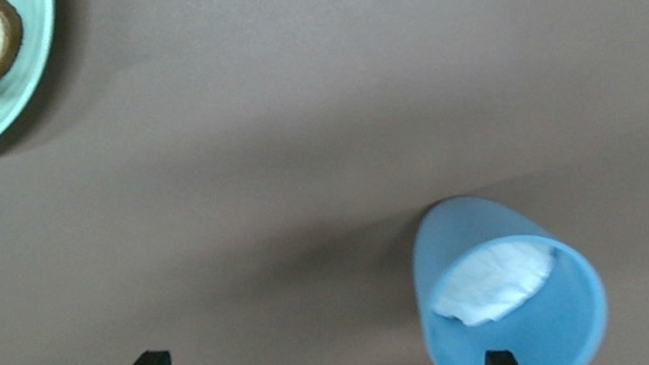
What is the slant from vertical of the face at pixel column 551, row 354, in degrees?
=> 2
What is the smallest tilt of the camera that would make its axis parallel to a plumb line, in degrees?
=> 14
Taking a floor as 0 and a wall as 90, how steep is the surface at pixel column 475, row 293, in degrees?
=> 9
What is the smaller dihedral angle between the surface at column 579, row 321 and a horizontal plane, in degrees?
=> 88
